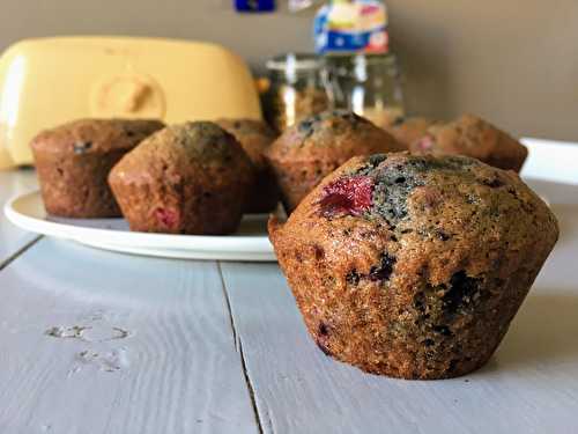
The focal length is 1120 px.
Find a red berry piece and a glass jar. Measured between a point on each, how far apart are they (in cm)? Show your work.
Red berry piece: pixel (347, 196), depth ≈ 33.7 cm
Glass jar: pixel (367, 86), depth ≈ 106.5 cm
Offset across the image ≈ 13.1 cm
Depth offset = 106.5 - 33.7 = 72.8 cm
Distance = √(offset across the image² + depth offset²) = √(13.1² + 72.8²) = 74.0 cm
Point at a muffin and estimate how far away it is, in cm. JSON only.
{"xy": [413, 262], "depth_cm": 31.4}
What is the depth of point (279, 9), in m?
1.060
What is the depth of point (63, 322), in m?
0.377
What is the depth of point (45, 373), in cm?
32.6
